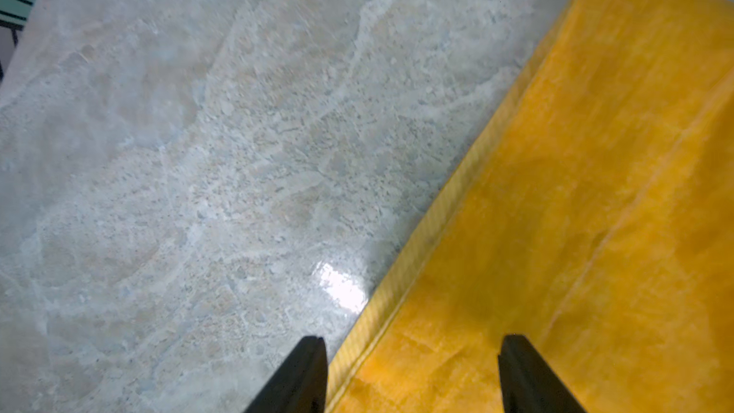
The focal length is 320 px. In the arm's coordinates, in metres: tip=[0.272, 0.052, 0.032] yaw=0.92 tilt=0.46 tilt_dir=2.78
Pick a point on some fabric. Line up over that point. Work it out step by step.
Fabric: at (659, 232)
Going straight down, the gripper lands at: (422, 310)
Gap right in the image ~ 0.076 m
Gap up in the image ~ 0.030 m
Image right, in the arm's axes = (cos(yaw), sin(yaw)) = (cos(0.92), sin(0.92)) = (0.606, 0.796)
Image up, in the arm's axes = (-sin(yaw), cos(yaw)) = (-0.796, 0.606)
Move = gap right * image right + gap up * image up = 0.076 * (0.606, 0.796) + 0.030 * (-0.796, 0.606) = (0.022, 0.079) m
Target = tip + move = (0.272, 0.052) + (0.022, 0.079) = (0.294, 0.131) m
Length of the move = sqrt(0.022**2 + 0.079**2) = 0.082 m
Lined up already (within 0.02 m)? 0.082 >= 0.02, so no
